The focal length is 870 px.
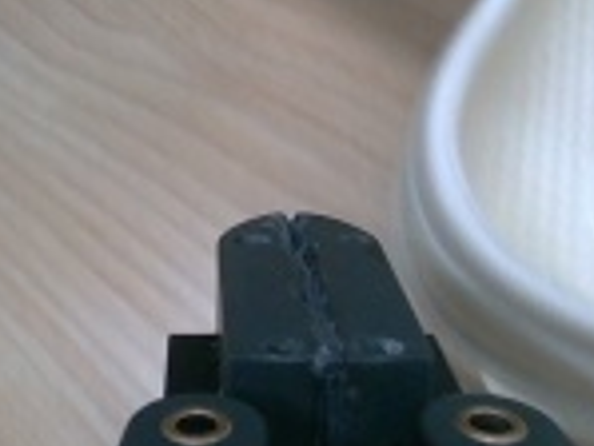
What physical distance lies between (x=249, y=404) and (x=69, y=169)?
0.147 m

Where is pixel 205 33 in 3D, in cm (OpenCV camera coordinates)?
(-2.5, -5.1, 23.5)

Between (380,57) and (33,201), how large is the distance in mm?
94

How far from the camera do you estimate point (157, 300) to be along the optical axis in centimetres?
18.9

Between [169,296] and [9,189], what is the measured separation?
5.4cm

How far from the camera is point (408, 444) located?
7.7 cm

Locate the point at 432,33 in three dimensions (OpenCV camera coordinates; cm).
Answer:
(3.4, -4.8, 22.6)

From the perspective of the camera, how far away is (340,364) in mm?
78

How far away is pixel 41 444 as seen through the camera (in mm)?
172

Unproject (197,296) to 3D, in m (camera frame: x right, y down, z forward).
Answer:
(-0.022, 0.016, 0.188)

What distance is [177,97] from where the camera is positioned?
22.2cm

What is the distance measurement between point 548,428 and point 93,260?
0.140 m

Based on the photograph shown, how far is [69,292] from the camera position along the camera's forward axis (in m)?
0.192

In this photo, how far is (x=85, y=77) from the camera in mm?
230

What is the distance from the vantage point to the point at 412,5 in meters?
0.232

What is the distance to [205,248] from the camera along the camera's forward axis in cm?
19.5
